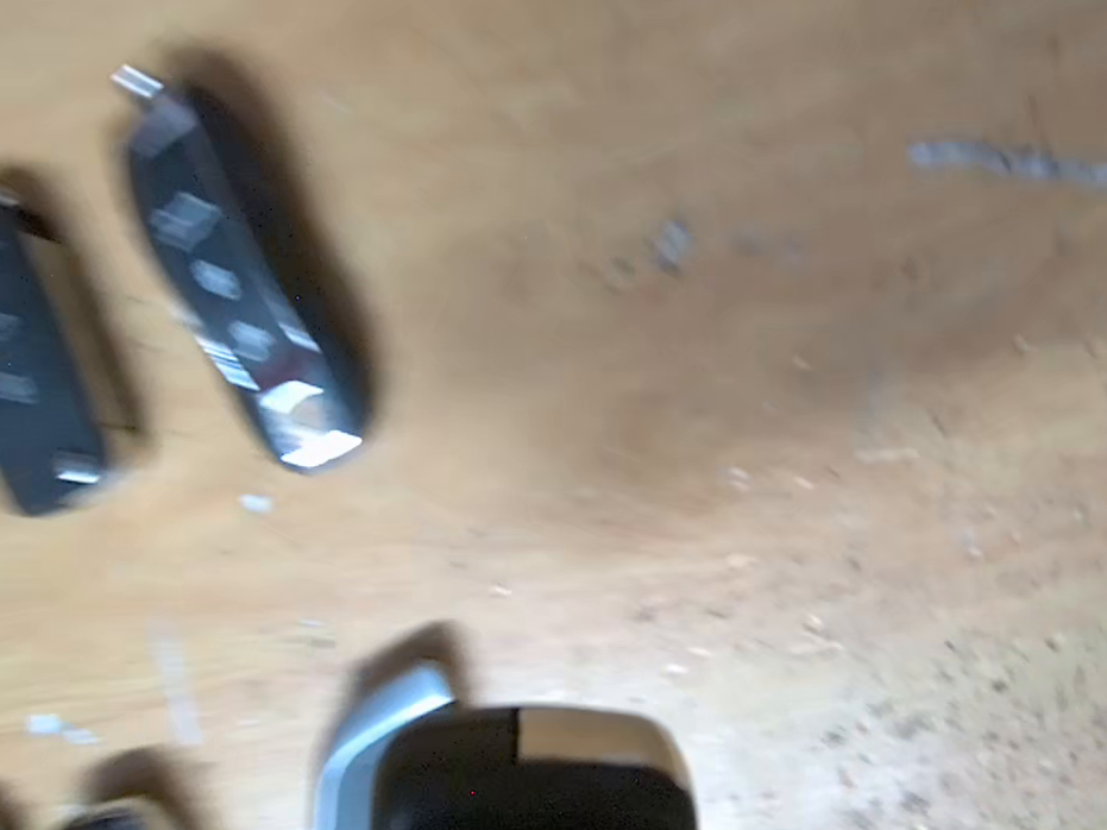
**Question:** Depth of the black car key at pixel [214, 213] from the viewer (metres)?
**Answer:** 0.16m.

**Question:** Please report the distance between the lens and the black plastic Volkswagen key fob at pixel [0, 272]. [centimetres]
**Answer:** 17cm.

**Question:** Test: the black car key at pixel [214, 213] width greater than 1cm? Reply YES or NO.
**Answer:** YES.

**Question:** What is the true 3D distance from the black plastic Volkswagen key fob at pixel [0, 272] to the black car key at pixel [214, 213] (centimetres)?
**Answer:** 6cm.

